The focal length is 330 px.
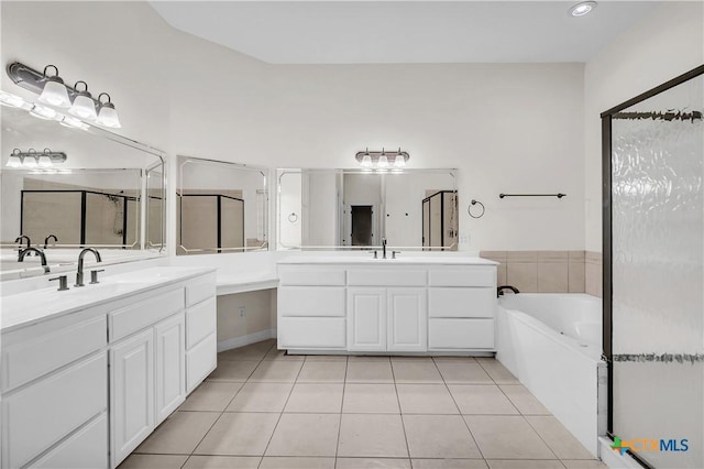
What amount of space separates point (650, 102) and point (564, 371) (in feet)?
4.79

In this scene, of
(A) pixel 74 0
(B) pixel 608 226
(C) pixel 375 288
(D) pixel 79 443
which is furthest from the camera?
(C) pixel 375 288

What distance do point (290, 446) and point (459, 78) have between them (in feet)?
11.4

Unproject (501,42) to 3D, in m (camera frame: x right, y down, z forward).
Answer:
(1.34, -1.73, 2.99)

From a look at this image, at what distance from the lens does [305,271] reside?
9.73 feet

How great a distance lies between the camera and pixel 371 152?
3438 millimetres

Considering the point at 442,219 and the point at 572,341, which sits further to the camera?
the point at 442,219

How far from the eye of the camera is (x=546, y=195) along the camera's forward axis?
132 inches

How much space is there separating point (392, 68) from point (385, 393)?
3.01m

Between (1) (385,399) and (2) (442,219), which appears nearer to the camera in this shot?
(1) (385,399)

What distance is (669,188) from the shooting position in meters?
1.38

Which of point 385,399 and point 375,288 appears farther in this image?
point 375,288

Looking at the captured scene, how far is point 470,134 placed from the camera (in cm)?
340

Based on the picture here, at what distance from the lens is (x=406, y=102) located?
11.2ft

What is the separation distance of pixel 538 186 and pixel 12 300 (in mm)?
3976

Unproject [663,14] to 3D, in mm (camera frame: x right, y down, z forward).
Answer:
(2278, -1603, 2428)

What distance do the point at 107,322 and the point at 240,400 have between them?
1.12m

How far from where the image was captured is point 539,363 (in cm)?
225

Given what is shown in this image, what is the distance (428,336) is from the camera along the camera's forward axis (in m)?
2.92

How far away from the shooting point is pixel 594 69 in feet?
10.5

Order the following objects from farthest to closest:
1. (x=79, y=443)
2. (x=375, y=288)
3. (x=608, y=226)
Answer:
1. (x=375, y=288)
2. (x=608, y=226)
3. (x=79, y=443)

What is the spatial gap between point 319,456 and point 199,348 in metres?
1.12

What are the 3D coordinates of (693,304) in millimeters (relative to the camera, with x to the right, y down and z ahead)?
(1337, 273, 1301)
